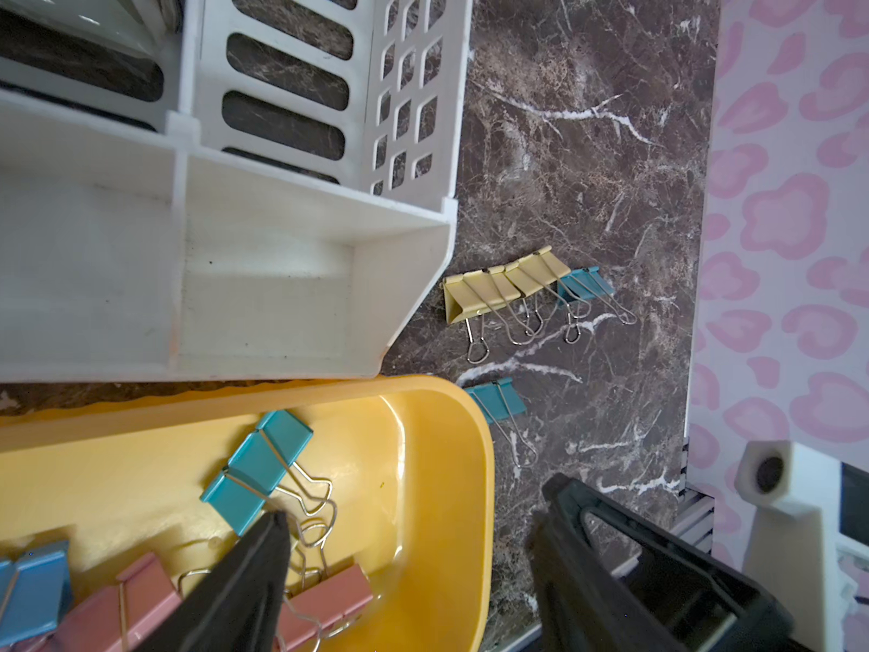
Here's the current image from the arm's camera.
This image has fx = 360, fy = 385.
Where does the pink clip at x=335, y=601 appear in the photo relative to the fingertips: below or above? The pink clip at x=335, y=601 appears below the fingertips in the photo.
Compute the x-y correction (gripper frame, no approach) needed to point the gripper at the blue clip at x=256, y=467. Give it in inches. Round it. Move 3 in to the left and 2 in down.
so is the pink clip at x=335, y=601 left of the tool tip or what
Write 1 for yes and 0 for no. 1
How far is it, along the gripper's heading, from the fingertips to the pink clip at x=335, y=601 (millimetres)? The pink clip at x=335, y=601 is 50 mm ahead.
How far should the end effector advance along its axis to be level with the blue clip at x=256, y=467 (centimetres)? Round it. 6 cm.
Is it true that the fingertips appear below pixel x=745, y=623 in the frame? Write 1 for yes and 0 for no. 0.
